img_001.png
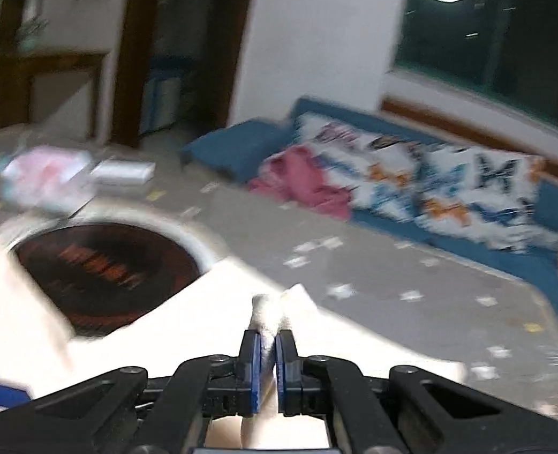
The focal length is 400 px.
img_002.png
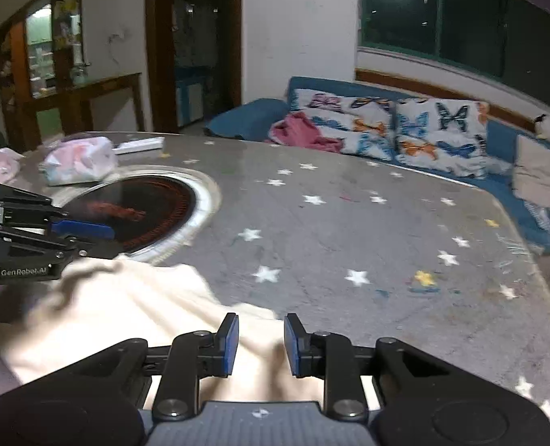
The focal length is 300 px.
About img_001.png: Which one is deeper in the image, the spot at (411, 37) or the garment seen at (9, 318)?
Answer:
spot at (411, 37)
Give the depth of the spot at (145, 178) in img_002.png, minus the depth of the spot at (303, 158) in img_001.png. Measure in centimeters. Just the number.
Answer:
-118
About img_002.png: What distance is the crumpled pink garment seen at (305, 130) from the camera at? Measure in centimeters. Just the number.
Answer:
152
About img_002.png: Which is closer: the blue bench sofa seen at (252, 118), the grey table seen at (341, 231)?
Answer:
grey table
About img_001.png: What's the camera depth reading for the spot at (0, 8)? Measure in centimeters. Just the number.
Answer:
228
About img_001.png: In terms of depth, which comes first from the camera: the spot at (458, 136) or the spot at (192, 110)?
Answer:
spot at (458, 136)
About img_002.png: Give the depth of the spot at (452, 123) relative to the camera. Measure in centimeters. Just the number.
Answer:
147
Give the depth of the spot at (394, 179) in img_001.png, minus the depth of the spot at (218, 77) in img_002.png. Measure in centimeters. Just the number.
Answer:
-183
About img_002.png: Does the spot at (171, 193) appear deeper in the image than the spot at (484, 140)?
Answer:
No.
